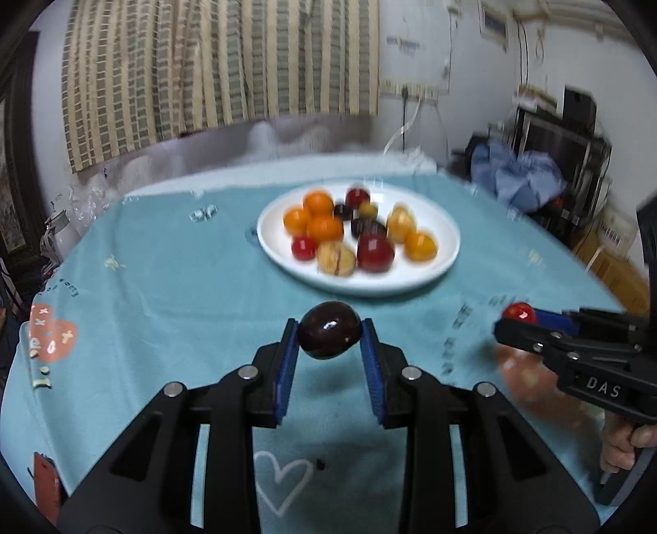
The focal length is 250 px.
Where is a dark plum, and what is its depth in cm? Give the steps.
Pixel: (329, 335)
Endpoints: (313, 307), (344, 352)
Size in the image = sqrt((344 - 313)^2 + (352 - 307)^2) = 55 px
Real size ≈ 2.6 cm
Distance from the camera = focal length * real size / size in the image = 250 * 2.6 / 55 = 11.8 cm
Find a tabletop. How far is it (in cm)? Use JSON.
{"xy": [165, 287], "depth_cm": 25.4}
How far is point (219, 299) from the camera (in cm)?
24.4
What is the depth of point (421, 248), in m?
0.269
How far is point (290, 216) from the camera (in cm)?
31.3
